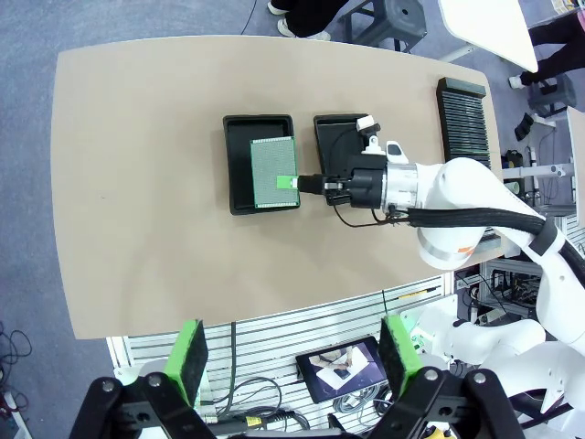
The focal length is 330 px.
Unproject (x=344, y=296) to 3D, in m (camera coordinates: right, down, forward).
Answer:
(0.116, 0.165, 0.724)

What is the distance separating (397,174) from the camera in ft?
1.602

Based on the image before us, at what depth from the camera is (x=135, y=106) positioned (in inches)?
22.14

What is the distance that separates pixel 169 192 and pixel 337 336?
0.592m

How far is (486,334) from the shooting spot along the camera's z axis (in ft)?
2.421

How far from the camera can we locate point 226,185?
0.630 meters

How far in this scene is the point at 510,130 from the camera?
2.218 meters

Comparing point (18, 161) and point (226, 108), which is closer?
point (226, 108)

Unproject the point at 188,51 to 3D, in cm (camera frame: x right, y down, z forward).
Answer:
(-21.3, -35.2, 58.9)

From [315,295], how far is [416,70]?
633 mm

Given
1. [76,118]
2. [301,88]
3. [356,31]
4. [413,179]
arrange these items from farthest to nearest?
[356,31]
[301,88]
[76,118]
[413,179]

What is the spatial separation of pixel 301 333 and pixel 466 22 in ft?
3.681

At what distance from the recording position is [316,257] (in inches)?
27.50

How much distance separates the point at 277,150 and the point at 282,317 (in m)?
0.460

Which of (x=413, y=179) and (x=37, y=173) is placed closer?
(x=413, y=179)

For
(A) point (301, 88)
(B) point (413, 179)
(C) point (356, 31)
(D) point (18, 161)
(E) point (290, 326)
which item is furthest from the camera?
(C) point (356, 31)

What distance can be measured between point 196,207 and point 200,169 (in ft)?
0.238

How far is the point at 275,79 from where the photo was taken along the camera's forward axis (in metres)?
0.652

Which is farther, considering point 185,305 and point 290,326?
point 290,326

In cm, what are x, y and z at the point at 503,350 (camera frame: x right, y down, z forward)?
(51.8, 31.3, 65.0)

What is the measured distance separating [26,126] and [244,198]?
4.335ft

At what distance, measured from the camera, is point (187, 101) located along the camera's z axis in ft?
1.954

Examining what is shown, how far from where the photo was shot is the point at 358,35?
4.971 ft
